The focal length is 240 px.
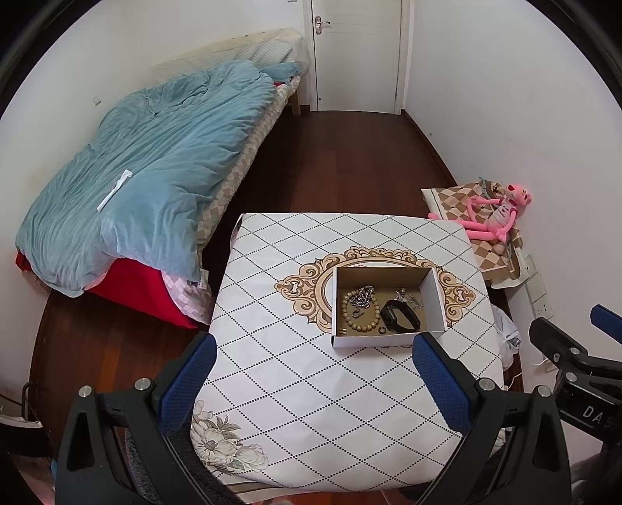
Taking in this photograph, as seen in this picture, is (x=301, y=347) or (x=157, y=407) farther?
(x=301, y=347)

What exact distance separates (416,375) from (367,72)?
2448 millimetres

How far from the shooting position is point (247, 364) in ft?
1.24

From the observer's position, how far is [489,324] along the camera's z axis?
383mm

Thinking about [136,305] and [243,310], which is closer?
[243,310]

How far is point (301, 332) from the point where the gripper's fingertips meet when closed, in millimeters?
294

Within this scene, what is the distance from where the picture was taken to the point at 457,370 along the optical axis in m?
0.07

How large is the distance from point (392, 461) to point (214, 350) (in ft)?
1.19

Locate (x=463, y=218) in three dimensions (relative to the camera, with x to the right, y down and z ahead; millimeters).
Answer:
(627, -189, 843)

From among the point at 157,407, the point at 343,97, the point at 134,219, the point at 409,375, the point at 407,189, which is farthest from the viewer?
the point at 343,97

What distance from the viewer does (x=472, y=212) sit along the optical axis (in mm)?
842

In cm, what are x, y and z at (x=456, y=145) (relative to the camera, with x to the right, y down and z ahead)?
(88.3, -72.8, 114.1)

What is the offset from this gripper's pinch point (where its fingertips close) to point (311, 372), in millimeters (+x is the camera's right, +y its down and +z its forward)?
(-2, 146, 238)

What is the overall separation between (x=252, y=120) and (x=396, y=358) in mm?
951

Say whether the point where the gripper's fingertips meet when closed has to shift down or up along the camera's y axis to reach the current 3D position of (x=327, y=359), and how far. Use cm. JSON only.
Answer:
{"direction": "down", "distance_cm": 12.6}

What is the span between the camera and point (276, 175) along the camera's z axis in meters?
1.43

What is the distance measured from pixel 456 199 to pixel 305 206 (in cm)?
76.5

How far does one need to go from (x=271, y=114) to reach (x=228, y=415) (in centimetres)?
128.5

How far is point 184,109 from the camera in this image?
1020mm

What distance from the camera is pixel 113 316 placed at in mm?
891

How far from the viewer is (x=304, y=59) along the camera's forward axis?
1.53 metres

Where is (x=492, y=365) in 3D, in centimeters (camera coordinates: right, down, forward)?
(34.9, 19.7, 33.5)

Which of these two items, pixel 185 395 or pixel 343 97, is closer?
pixel 185 395

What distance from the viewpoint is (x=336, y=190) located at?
51.91 inches

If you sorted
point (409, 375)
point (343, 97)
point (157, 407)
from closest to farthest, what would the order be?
point (157, 407), point (409, 375), point (343, 97)

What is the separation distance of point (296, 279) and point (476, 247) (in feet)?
2.41

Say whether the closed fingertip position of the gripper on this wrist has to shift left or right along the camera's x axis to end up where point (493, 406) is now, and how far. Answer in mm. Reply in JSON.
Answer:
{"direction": "right", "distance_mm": 60}
